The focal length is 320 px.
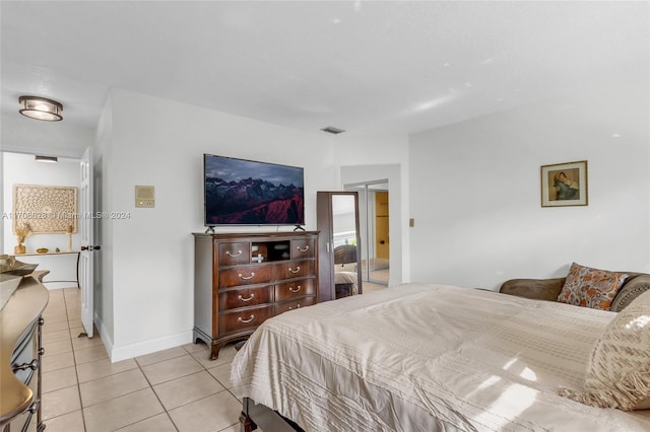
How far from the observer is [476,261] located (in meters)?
3.84

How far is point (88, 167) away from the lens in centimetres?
333

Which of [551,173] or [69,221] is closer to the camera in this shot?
[551,173]

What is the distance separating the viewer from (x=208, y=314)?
9.78 feet

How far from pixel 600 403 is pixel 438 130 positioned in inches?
151

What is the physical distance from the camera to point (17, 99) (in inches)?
122

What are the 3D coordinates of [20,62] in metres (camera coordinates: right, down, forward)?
(-2.30, -1.16, 2.41)

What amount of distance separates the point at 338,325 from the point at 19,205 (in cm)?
633

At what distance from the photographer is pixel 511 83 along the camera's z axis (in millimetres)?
2873

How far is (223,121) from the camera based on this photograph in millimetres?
3578

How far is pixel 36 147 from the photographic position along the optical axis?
355 cm

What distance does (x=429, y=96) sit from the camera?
317 cm

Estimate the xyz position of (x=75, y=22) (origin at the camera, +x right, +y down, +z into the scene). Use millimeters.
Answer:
(-1533, -1189, 1958)

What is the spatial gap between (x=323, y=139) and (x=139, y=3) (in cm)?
294

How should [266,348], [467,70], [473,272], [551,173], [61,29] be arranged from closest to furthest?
[266,348]
[61,29]
[467,70]
[551,173]
[473,272]

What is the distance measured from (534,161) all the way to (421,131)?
148 cm

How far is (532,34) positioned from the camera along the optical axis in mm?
2105

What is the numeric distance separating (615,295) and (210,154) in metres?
3.83

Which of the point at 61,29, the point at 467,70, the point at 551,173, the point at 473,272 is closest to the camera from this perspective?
the point at 61,29

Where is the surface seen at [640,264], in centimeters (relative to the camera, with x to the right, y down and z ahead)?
(272, 42, 274)

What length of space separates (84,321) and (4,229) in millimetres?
3077

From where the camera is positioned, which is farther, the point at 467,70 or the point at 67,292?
the point at 67,292

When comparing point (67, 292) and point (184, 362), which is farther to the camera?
point (67, 292)
